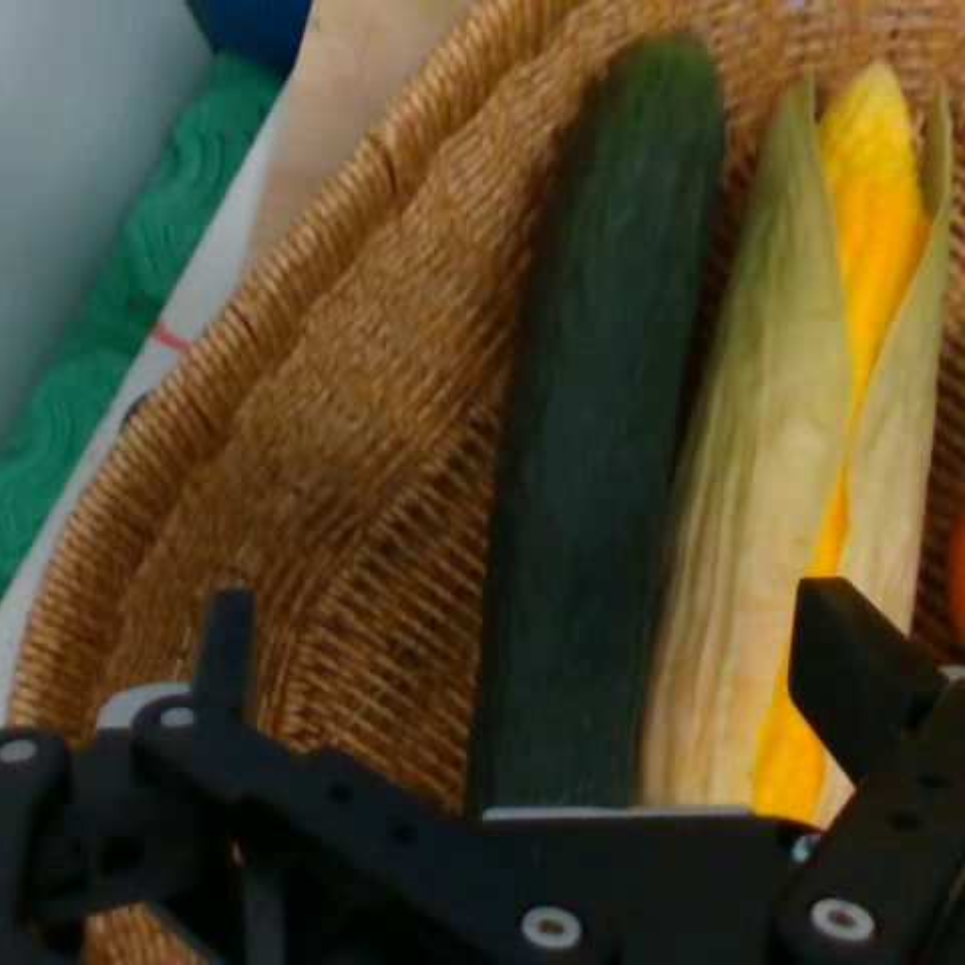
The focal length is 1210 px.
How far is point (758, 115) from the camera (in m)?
0.311
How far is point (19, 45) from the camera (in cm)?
49.2
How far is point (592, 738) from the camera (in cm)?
24.7
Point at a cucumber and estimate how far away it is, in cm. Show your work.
Location: (628, 220)
Endpoints: (506, 412), (675, 436)
Size in the image = sqrt((675 - 506)**2 + (436 - 412)**2) = 171 px
Real size ~ 3.7 cm
Distance from the camera = focal length * real size / size in the image = 1210 * 3.7 / 171 = 26.2 cm
